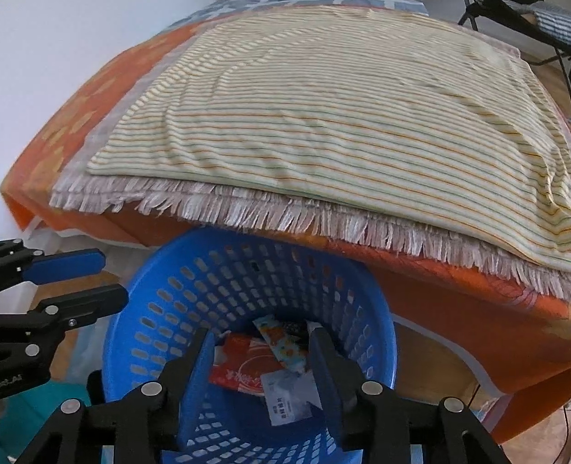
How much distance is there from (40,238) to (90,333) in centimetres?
39.2

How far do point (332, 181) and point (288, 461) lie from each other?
0.25 meters

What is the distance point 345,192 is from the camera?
177 mm

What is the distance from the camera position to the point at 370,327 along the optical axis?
0.21 m

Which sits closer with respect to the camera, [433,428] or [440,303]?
[433,428]

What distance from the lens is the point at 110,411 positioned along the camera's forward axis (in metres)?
0.06

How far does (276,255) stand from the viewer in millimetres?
289

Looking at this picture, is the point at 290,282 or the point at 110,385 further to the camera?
the point at 290,282

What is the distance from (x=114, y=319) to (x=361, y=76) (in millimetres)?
346

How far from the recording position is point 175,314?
0.29 m

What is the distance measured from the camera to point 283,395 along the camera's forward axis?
333 mm

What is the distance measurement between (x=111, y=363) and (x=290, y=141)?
0.812 feet

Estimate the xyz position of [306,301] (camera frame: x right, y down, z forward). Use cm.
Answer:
(2.9, 9.0, 35.9)

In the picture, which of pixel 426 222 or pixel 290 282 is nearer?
pixel 426 222

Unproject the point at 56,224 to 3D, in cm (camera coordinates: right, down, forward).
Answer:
(-51.7, -3.4, 48.4)

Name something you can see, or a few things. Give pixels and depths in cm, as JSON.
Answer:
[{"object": "blue perforated basket", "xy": [185, 288], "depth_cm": 29.3}, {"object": "white label", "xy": [288, 397], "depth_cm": 33.2}, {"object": "bed", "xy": [336, 95], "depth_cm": 23.7}, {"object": "red-and-white packet", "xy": [240, 368], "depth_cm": 35.2}, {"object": "orange-print carton", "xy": [285, 348], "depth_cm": 36.9}]

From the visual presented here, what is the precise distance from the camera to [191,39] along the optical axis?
46.4 centimetres

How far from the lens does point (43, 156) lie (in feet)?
1.31
